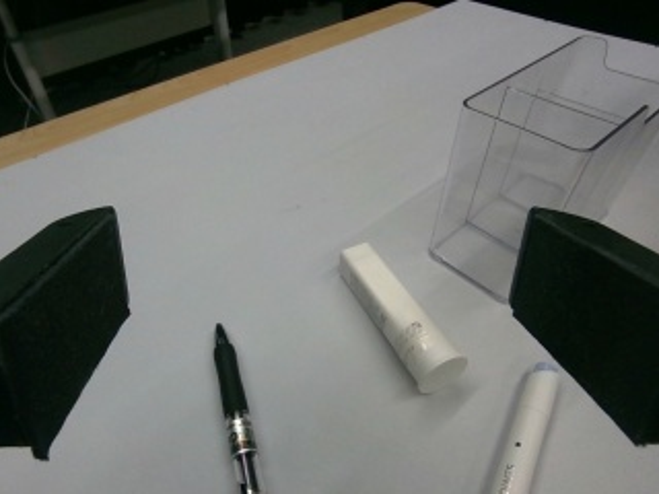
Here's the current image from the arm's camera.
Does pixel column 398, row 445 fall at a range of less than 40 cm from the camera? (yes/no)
Yes

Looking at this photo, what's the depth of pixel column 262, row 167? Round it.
36 cm

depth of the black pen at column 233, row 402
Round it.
20 cm

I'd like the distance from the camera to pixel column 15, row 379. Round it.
6 cm

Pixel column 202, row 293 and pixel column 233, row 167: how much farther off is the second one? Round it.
9 cm

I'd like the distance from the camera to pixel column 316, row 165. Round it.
36 cm

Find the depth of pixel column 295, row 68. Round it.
49 cm

